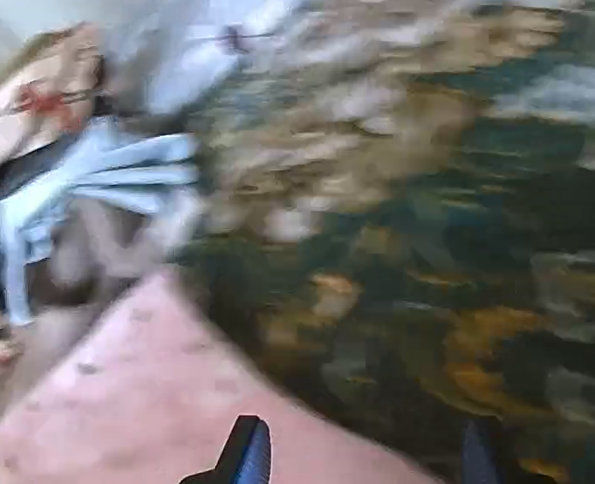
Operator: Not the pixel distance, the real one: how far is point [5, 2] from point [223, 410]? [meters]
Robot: 1.759 m
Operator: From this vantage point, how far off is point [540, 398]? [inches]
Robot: 7.3 in
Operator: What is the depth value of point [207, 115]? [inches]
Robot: 22.7 in
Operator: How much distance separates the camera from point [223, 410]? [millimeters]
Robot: 247 mm
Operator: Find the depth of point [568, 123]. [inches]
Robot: 10.2 in
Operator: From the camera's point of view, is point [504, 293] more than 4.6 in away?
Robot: yes
